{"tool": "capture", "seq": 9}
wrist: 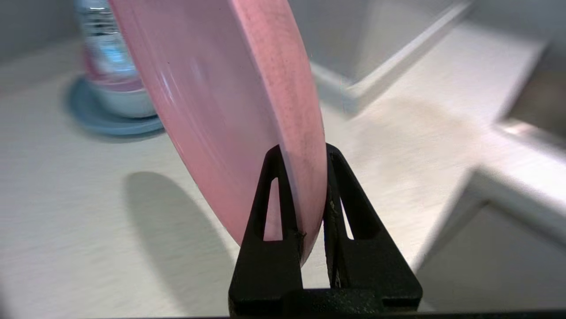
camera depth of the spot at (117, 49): 0.37 m.
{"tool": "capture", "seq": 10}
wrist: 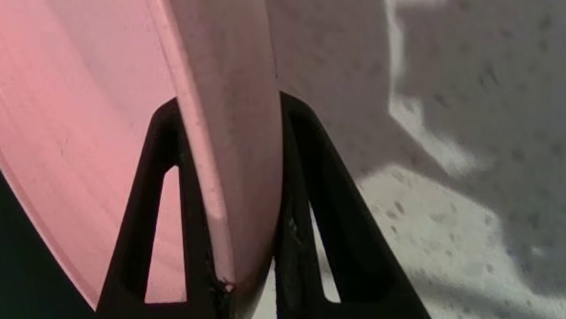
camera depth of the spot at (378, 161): 0.19 m.
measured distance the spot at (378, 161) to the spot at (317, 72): 0.03 m.
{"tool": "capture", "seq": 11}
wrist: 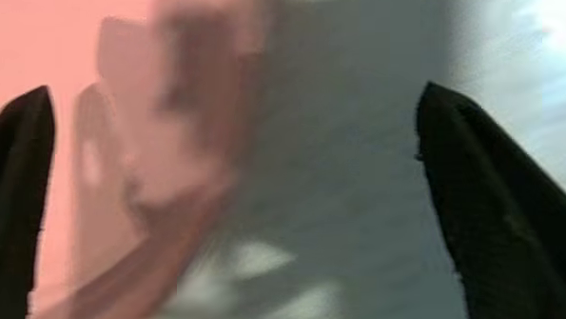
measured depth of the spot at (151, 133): 0.17 m.
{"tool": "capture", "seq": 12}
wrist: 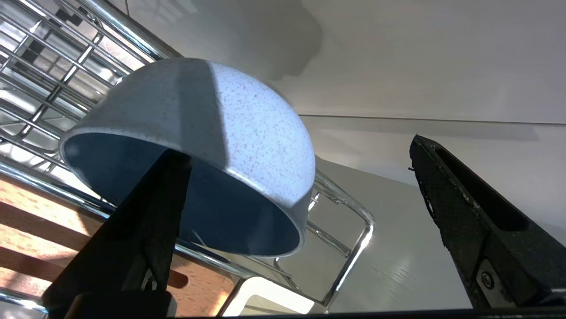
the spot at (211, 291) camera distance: 0.18 m.
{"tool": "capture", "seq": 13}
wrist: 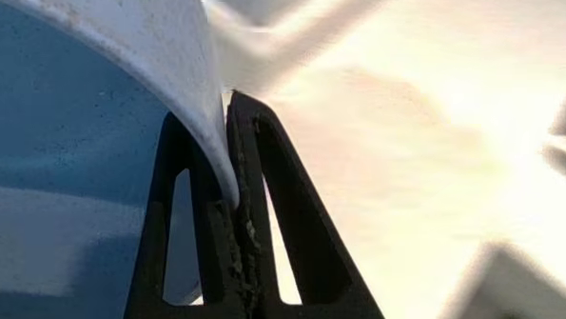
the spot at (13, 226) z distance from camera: 0.17 m.
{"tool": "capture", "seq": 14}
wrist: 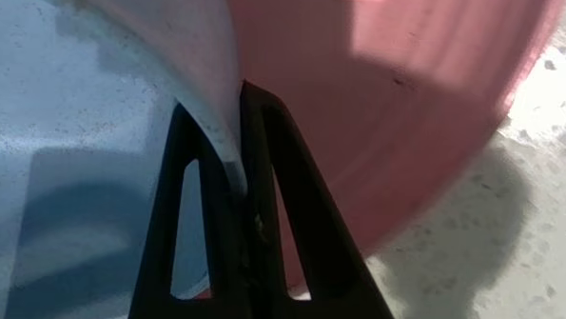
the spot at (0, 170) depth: 0.17 m.
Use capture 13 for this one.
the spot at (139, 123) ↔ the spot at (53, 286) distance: 0.05 m.
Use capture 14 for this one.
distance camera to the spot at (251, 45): 0.18 m.
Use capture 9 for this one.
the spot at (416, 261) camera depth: 0.31 m.
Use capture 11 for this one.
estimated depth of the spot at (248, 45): 0.16 m.
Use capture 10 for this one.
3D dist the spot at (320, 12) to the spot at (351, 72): 0.02 m.
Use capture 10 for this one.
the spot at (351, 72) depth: 0.19 m.
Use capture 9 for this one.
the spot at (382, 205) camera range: 0.35 m.
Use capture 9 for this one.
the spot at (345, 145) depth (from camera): 0.41 m.
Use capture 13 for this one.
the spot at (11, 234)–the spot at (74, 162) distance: 0.03 m.
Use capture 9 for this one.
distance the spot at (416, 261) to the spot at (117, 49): 0.44 m.
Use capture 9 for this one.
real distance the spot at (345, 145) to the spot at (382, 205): 0.11 m.
